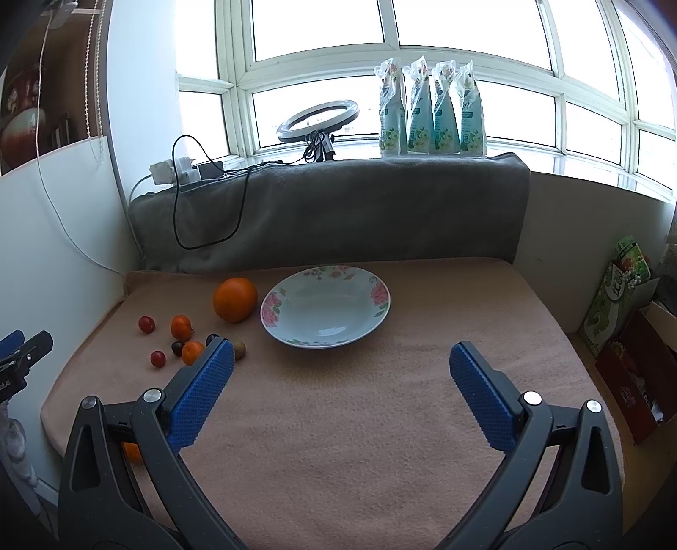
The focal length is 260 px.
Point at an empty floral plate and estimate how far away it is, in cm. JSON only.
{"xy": [326, 311], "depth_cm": 37.6}
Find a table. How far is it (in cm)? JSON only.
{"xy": [380, 444], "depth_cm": 19.7}
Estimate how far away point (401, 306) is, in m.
0.37
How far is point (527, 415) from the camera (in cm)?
5.4
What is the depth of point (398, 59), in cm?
41.0
